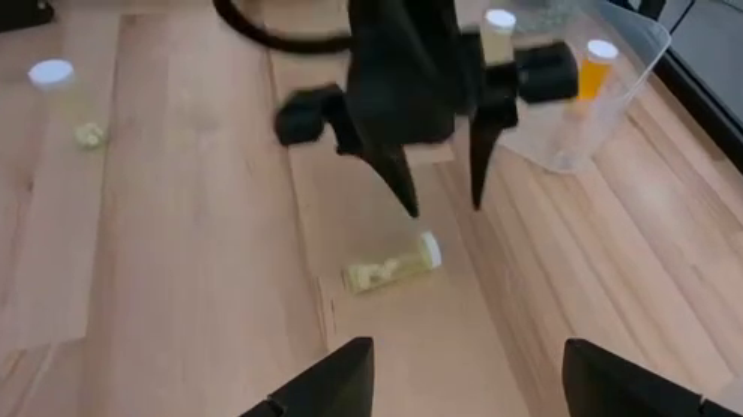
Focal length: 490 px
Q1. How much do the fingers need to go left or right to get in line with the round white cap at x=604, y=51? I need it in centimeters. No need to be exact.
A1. 13cm right

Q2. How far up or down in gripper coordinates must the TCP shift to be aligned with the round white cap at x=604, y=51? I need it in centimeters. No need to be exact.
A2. 9cm up

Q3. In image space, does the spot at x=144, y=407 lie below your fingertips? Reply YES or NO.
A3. YES

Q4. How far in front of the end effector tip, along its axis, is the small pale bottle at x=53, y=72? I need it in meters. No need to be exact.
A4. about 0.27m

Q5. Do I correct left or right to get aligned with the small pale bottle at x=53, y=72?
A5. left

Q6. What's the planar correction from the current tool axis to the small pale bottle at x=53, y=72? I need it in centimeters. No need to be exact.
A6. 28cm left / 7cm up

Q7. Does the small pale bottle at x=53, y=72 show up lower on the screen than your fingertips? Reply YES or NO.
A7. NO

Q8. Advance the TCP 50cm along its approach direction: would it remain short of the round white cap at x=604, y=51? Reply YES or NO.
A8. NO

